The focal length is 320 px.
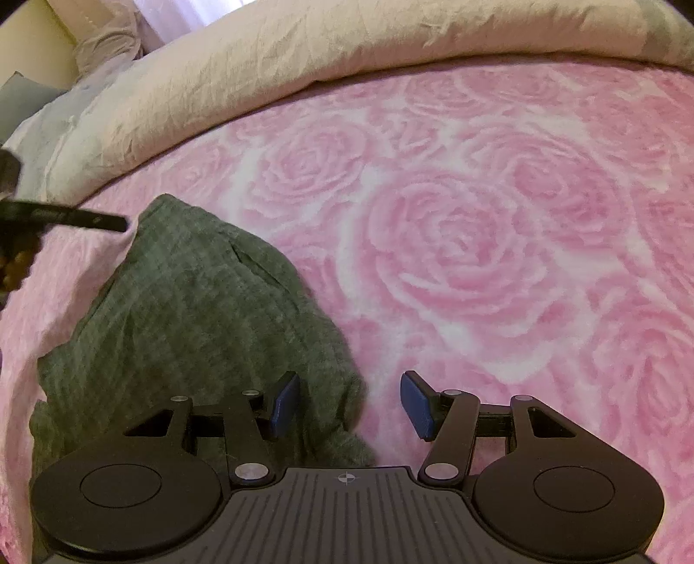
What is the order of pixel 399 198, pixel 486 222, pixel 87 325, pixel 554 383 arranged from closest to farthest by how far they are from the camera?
1. pixel 554 383
2. pixel 486 222
3. pixel 399 198
4. pixel 87 325

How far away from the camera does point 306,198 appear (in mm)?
253

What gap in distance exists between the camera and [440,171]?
227 millimetres

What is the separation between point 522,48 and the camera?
0.269m

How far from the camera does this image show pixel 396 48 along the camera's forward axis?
0.287m

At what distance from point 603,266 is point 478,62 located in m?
0.309

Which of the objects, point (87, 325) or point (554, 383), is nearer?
point (554, 383)

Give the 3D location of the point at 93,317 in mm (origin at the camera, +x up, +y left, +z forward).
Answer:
(-25, 280, 276)

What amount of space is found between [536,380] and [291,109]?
368 mm

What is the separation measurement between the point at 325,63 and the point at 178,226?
247mm

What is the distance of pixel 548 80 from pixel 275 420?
41.4 centimetres

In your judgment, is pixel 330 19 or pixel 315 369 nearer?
pixel 315 369

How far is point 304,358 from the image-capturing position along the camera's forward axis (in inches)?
6.44

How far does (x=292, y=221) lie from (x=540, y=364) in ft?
0.651

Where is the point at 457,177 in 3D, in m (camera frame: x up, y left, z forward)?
(0.086, -0.082, 0.219)

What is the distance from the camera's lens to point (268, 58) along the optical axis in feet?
1.032

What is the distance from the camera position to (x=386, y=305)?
7.36 inches

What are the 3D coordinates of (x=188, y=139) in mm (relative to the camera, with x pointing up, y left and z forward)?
(232, 237, 403)

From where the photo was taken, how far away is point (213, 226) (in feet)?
0.829

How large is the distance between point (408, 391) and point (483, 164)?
187 mm

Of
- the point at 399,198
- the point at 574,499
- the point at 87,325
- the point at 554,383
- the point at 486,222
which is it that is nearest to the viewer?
the point at 574,499

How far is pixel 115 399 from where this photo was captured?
20.9 cm
